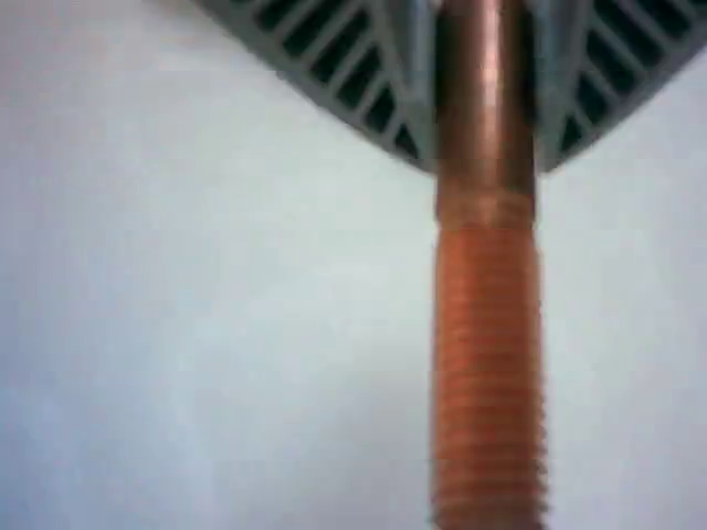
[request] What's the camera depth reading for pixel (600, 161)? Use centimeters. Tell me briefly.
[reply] The depth of pixel (600, 161) is 14.3 cm.
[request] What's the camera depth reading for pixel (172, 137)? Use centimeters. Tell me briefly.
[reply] The depth of pixel (172, 137) is 16.1 cm.
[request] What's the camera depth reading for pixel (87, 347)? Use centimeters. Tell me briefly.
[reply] The depth of pixel (87, 347) is 19.9 cm.
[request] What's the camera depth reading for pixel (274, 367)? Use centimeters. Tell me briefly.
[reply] The depth of pixel (274, 367) is 20.6 cm.
